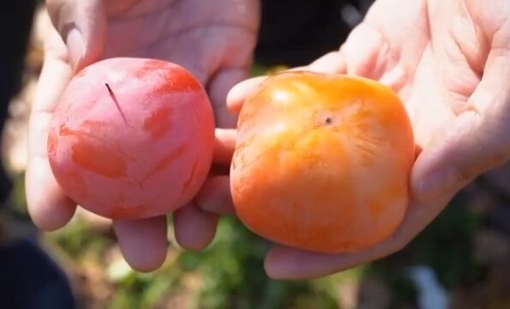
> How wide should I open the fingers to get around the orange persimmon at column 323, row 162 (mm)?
75 mm
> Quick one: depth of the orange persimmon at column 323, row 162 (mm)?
562 mm
